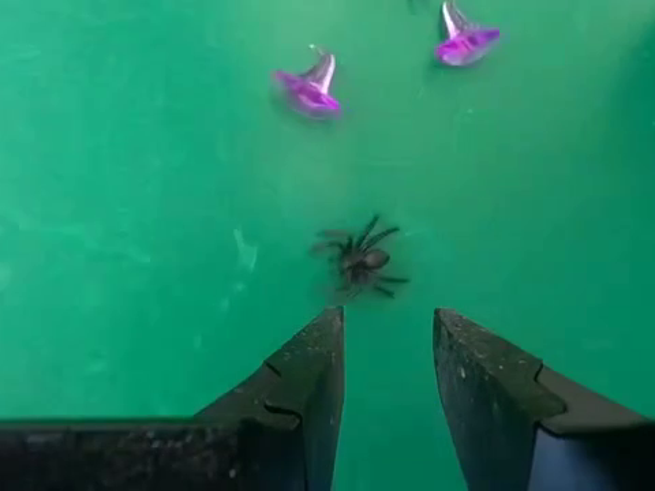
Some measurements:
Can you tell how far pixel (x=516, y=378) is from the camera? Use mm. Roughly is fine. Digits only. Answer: 68
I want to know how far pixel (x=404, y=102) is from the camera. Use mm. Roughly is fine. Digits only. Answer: 154
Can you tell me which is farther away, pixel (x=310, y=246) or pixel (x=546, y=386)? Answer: pixel (x=310, y=246)
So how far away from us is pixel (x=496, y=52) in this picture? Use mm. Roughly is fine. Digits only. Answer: 159
